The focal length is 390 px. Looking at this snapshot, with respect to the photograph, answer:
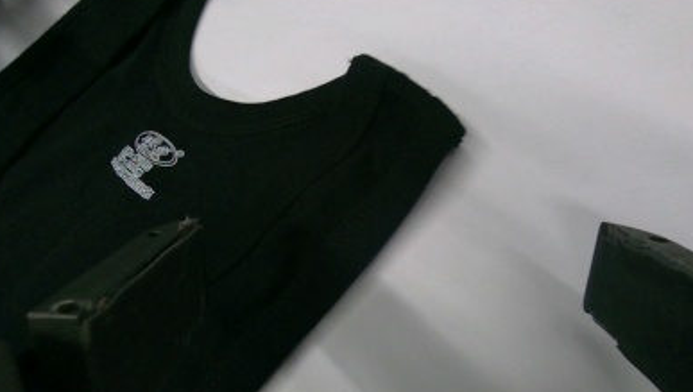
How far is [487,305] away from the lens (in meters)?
0.108

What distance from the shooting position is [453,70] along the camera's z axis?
0.146 meters

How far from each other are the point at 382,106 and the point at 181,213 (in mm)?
82

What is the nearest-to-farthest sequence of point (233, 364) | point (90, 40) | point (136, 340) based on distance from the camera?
point (136, 340)
point (233, 364)
point (90, 40)

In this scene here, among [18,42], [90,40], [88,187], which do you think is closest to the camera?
[88,187]

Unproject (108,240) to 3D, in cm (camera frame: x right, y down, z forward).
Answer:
(-8.7, 1.6, 14.3)

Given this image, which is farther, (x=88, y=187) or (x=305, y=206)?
(x=88, y=187)

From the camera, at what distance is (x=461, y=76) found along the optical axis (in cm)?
14.4

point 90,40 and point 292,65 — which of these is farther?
point 90,40

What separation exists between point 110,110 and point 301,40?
0.091 m

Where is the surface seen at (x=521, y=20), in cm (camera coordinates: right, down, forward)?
(6.8, -6.8, 15.0)

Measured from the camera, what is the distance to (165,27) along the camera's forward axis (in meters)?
0.192

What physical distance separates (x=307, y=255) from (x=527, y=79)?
9.9 centimetres

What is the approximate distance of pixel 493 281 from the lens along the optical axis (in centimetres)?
11.0

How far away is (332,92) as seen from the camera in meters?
0.151

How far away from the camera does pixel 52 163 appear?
0.551 ft

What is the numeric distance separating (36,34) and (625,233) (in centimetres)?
28.6

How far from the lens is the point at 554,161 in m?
0.122

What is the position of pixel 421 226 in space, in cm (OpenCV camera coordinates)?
(2.4, 1.0, 12.2)

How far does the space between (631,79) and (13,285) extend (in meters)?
0.231

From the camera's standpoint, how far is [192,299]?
8.1 centimetres

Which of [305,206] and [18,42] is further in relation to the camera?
[18,42]

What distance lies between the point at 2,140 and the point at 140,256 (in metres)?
0.168
